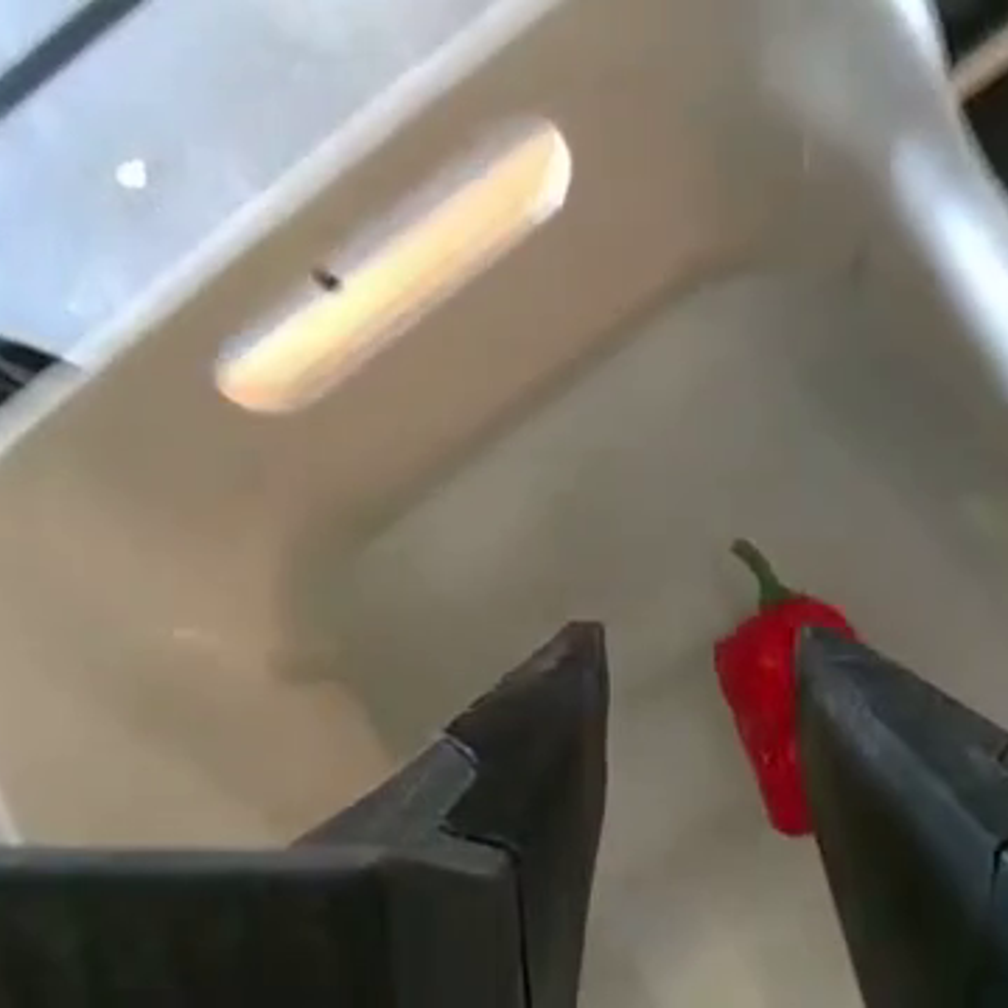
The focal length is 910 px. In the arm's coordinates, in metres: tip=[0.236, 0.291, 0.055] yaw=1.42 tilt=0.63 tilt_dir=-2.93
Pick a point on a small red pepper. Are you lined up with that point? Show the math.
Small red pepper: at (768, 712)
Spot straight below the gripper: (752, 685)
Offset right in the image: about 0.003 m
Offset up in the image: about -0.004 m
Image right, in the arm's axes = (cos(yaw), sin(yaw)) = (cos(1.42), sin(1.42)) = (0.150, 0.989)
Image up, in the arm's axes = (-sin(yaw), cos(yaw)) = (-0.989, 0.150)
Move = offset right * image right + offset up * image up = 0.003 * (0.150, 0.989) + (-0.004) * (-0.989, 0.150) = (0.004, 0.002) m
Target = tip + move = (0.236, 0.291) + (0.004, 0.002) = (0.240, 0.293) m
Distance to move = sqrt(0.004^2 + 0.002^2) = 0.004 m
Lined up (within 0.02 m)? 0.004 < 0.02, so yes
